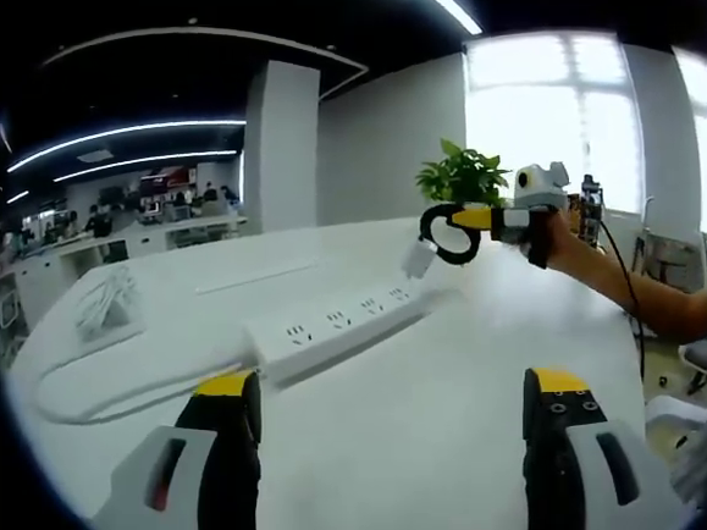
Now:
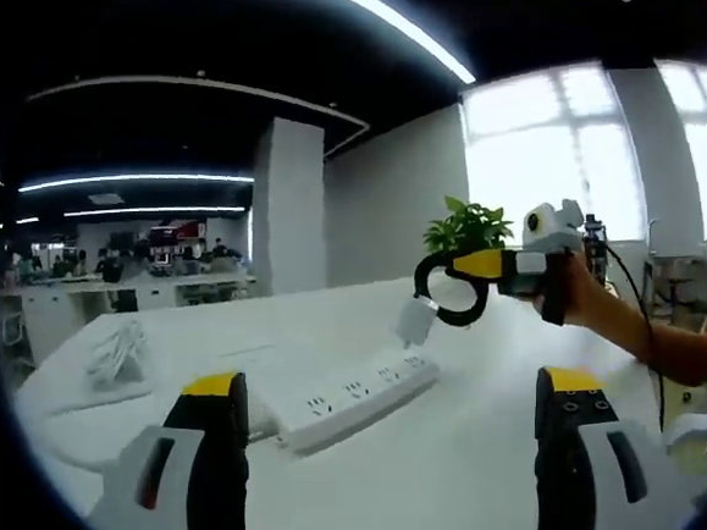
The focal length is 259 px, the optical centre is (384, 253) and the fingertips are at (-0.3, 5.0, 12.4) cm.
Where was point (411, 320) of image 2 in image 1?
[415, 259]
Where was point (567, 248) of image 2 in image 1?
[551, 206]
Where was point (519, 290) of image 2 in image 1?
[507, 238]
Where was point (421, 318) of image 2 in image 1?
[423, 257]
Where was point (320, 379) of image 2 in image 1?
[302, 308]
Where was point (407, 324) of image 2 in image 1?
[411, 262]
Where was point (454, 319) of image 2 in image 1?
[451, 258]
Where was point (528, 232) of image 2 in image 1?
[518, 187]
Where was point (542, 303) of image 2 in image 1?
[528, 249]
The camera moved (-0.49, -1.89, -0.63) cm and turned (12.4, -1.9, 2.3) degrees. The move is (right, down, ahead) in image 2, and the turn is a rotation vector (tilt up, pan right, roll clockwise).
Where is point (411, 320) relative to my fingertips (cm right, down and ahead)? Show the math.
In image 1: (415, 259)
Lens distortion: too large to triangulate
Depth by eye ≈ 26.8 cm
Right of the camera ≈ 2.9 cm
Down from the camera ≈ 7.2 cm
From the fingertips = (right, down, depth) - fingertips = (2.9, 7.2, 26.8) - (-0.3, 5.0, 12.4) = (3.2, 2.2, 14.4) cm
Between the fingers? no
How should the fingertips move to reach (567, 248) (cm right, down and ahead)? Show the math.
In image 1: (551, 206)
Lens distortion: too large to triangulate
Depth by eye ≈ 24.9 cm
Right of the camera ≈ 21.4 cm
Down from the camera ≈ -0.6 cm
From the fingertips = (right, down, depth) - fingertips = (21.4, -0.6, 24.9) - (-0.3, 5.0, 12.4) = (21.7, -5.6, 12.5) cm
Between the fingers? no
